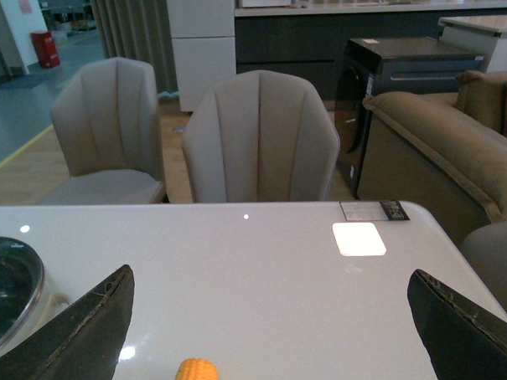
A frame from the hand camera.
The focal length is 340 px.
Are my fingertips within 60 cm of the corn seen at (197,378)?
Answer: yes
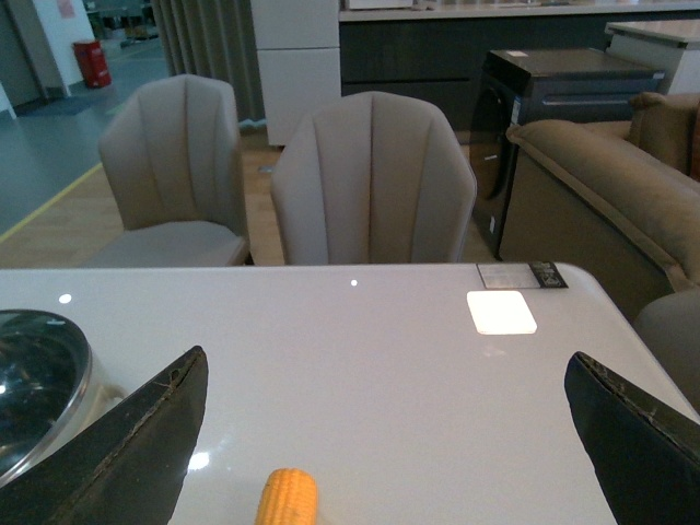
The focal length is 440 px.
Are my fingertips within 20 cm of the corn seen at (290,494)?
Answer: no
